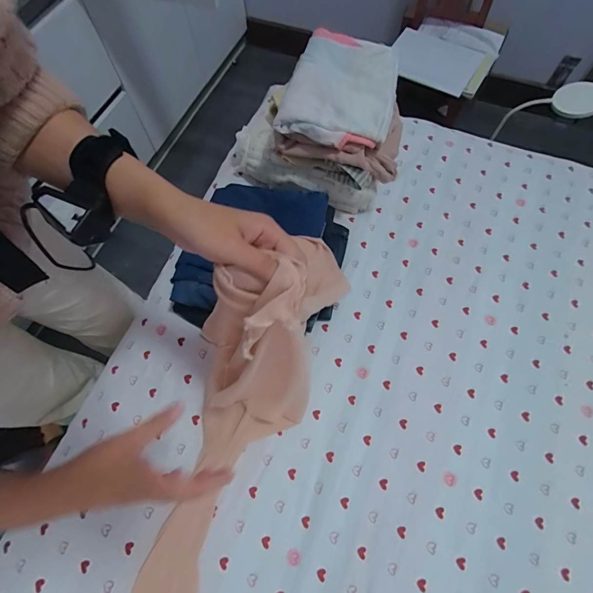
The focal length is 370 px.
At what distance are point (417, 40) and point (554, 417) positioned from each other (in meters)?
1.298

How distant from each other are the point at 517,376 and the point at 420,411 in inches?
7.46

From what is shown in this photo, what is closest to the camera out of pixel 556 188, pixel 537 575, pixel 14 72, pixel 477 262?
pixel 14 72

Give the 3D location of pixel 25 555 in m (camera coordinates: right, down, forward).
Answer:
(-0.406, 0.388, 0.552)

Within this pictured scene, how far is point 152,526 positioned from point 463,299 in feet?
2.166

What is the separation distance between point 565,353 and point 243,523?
627 mm

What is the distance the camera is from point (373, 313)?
0.705 metres

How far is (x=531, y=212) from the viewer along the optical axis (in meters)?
0.800

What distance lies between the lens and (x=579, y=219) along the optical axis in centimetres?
78.6

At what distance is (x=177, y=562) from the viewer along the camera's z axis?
539 mm

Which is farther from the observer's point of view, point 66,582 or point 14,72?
point 66,582

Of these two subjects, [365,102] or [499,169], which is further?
[499,169]

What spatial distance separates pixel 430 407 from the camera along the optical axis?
24.82 inches

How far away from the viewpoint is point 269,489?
582 millimetres

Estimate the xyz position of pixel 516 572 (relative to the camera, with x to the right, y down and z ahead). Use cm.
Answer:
(31.8, 39.8, 53.3)

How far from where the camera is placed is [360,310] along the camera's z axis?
27.83 inches

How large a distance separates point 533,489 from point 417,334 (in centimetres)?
29.4

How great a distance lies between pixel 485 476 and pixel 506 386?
15.6 cm

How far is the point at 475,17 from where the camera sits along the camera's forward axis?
1260mm

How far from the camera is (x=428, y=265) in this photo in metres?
0.745

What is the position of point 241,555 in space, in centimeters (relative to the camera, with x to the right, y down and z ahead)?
(-8.2, 38.3, 54.6)

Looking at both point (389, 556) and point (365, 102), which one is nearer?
point (389, 556)

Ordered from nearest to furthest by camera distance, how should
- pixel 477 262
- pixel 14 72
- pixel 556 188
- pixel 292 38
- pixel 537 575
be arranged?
pixel 14 72
pixel 537 575
pixel 477 262
pixel 556 188
pixel 292 38
